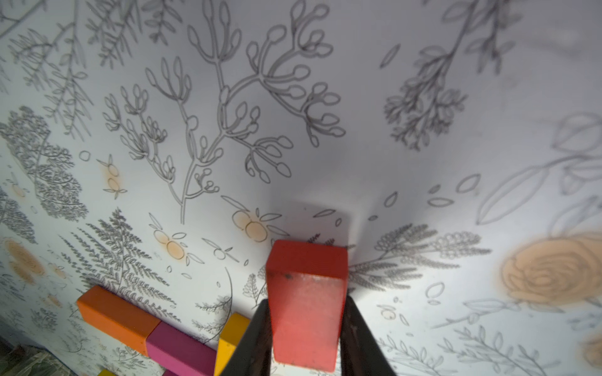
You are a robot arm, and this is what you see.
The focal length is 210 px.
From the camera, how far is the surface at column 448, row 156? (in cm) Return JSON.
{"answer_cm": 6.0}
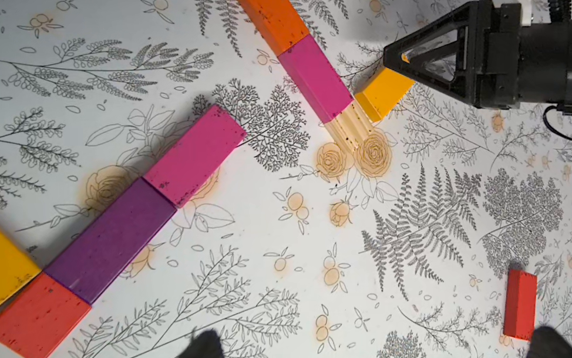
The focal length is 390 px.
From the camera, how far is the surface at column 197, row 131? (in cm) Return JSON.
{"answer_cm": 26.7}
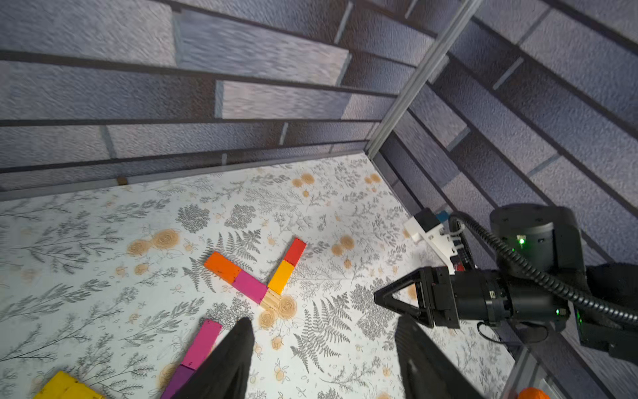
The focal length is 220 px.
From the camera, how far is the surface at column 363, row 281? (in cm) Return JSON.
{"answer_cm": 52.9}
